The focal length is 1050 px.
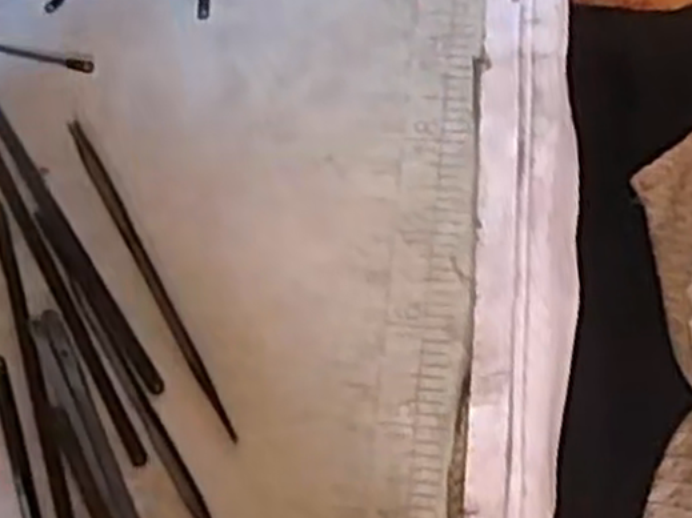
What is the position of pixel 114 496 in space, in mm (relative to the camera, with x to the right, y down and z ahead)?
(-57, 58, 255)

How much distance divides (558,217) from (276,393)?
3.33 inches

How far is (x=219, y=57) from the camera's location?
0.955 ft

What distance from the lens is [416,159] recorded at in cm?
28.0

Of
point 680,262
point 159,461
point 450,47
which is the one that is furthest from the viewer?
point 680,262

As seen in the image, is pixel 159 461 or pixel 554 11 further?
pixel 554 11

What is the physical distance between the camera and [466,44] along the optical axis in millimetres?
288

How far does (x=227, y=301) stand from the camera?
0.269 meters

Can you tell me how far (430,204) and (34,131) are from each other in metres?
0.111

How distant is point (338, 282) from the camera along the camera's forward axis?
27.1cm

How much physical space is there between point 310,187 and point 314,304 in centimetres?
3.2

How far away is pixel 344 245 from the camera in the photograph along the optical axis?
27.4cm

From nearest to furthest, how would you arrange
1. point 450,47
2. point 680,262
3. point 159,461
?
point 159,461 < point 450,47 < point 680,262

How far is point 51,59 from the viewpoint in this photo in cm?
29.2

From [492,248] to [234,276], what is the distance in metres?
0.066

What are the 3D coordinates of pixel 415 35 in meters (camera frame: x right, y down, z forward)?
(0.019, -0.061, 0.289)

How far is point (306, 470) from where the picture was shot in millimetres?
258

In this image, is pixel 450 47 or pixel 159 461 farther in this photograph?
pixel 450 47

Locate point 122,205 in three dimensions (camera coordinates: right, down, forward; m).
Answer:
(-0.060, -0.014, 0.277)

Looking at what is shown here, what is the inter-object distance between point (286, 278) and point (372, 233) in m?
0.025

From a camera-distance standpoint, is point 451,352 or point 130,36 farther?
point 130,36

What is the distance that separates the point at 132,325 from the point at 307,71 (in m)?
0.084

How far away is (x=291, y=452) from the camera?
259 mm
